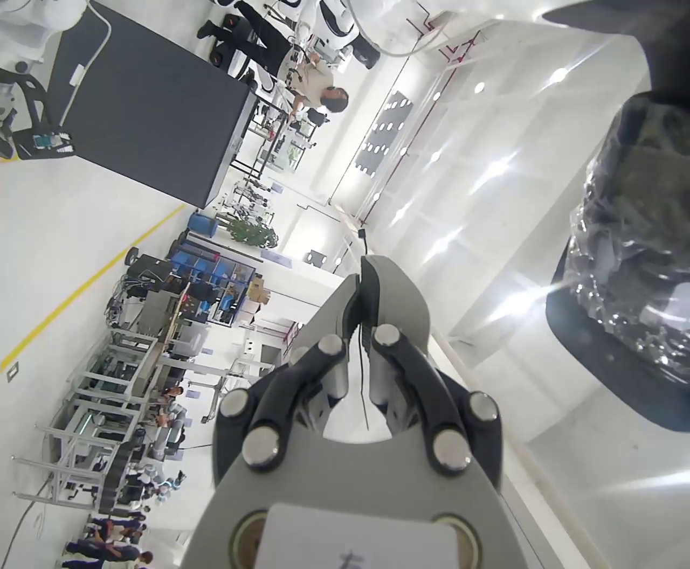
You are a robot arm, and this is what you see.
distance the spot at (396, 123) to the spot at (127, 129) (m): 6.52
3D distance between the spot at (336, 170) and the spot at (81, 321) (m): 5.96
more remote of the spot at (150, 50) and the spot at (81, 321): spot at (81, 321)
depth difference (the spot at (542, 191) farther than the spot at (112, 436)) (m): 0.87
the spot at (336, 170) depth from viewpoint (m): 6.80
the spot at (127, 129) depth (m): 1.30
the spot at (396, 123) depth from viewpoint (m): 6.54
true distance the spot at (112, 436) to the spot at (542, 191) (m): 6.28
